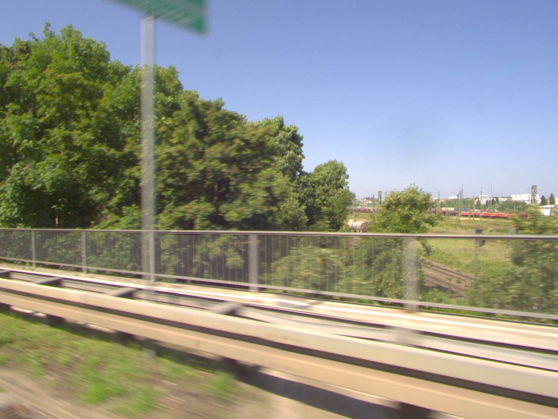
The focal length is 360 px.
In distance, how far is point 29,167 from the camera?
11002 millimetres

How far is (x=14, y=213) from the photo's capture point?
37.9ft

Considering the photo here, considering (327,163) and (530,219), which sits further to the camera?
(327,163)

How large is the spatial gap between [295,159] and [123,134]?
3174cm

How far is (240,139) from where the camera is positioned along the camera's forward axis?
38.6ft

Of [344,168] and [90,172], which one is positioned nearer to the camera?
[90,172]

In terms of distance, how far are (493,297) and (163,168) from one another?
16692 mm

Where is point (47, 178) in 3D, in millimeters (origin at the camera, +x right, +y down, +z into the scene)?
(-6941, -896, 10337)

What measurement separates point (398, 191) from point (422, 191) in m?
3.04

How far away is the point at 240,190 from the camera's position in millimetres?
11671

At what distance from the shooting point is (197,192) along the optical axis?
11.9 m

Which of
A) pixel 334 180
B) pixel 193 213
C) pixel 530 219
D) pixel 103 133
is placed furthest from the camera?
pixel 334 180

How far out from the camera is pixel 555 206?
16.7 meters

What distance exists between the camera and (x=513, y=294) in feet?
58.0

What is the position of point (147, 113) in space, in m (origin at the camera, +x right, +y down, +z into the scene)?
(-1.16, -0.81, 3.11)

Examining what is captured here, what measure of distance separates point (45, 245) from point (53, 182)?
184 cm

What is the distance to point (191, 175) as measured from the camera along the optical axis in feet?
32.2

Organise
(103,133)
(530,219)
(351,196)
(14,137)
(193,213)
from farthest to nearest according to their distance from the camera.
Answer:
(351,196), (530,219), (103,133), (14,137), (193,213)

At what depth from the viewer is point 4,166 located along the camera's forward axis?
1135 centimetres

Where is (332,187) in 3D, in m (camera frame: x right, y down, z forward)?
(9.13, -3.58, 63.33)

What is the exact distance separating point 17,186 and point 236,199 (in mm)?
6887

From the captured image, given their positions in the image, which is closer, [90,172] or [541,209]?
[90,172]

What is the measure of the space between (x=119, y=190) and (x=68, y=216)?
3.53m
